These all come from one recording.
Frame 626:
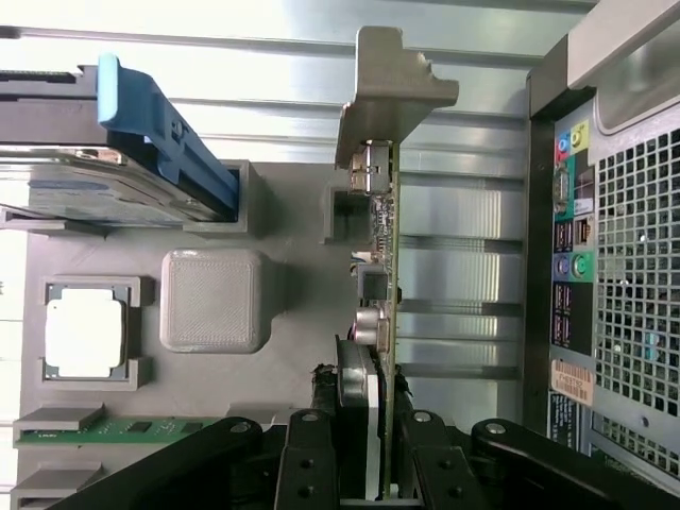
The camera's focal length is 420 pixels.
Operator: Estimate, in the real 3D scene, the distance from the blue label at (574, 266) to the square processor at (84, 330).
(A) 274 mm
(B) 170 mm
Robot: A
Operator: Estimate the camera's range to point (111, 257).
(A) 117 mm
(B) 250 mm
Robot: B
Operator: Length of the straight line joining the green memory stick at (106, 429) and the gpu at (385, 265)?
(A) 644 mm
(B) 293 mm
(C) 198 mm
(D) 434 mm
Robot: C
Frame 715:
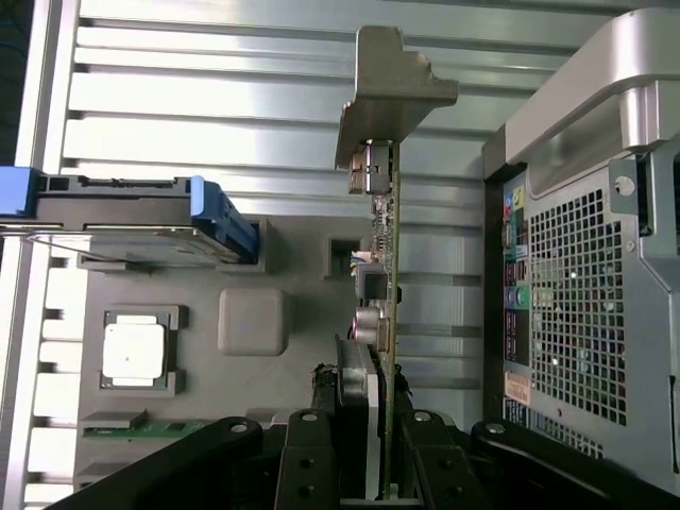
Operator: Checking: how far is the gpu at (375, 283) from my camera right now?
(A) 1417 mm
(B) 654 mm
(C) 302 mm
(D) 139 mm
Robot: D
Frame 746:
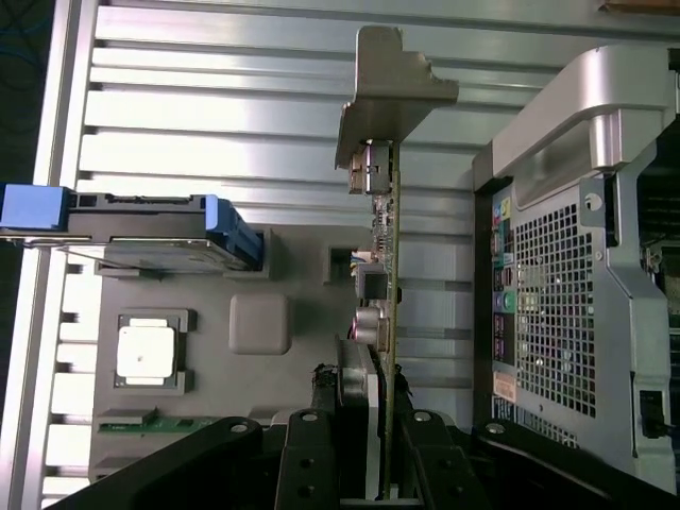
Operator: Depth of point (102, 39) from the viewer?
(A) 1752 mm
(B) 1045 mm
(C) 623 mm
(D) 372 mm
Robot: D
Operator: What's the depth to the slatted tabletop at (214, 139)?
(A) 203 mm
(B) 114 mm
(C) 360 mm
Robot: C
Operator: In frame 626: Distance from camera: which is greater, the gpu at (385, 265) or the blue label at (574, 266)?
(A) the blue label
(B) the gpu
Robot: A
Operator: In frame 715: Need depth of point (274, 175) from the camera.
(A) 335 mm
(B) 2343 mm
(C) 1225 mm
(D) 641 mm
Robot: A
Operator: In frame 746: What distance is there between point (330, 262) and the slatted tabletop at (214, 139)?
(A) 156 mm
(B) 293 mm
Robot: A
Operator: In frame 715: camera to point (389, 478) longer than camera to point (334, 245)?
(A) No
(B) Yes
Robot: A
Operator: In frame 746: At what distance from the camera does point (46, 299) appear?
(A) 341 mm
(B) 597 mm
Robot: A
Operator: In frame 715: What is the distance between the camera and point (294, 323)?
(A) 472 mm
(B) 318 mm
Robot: B
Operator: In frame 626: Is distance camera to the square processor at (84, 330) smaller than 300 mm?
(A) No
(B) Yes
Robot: B
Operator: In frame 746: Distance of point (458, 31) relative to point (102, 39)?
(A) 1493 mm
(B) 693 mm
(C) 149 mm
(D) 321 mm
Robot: D
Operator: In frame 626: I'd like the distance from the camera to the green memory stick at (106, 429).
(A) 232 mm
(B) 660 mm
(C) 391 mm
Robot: A
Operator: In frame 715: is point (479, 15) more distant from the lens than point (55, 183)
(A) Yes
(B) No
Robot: A
